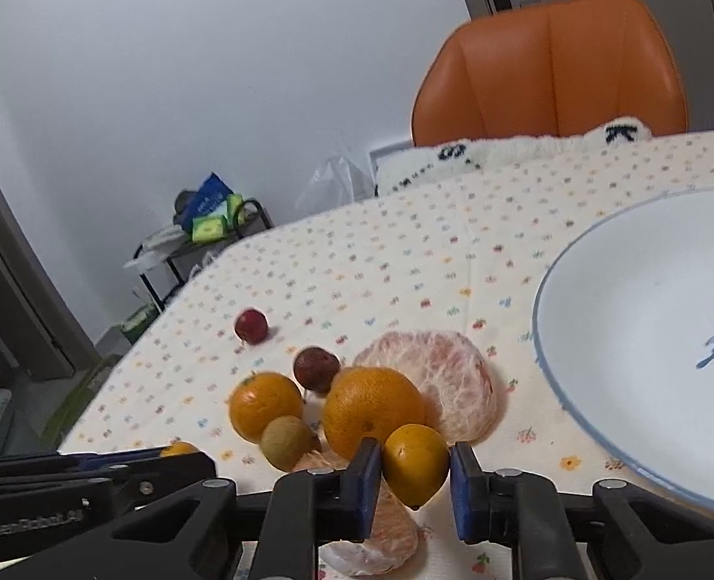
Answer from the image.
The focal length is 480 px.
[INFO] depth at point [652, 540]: 57 millimetres
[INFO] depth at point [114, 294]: 2494 millimetres
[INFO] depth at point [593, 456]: 160 millimetres
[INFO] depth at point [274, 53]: 1634 millimetres
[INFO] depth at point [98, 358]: 2524 millimetres
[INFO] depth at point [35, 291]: 2329 millimetres
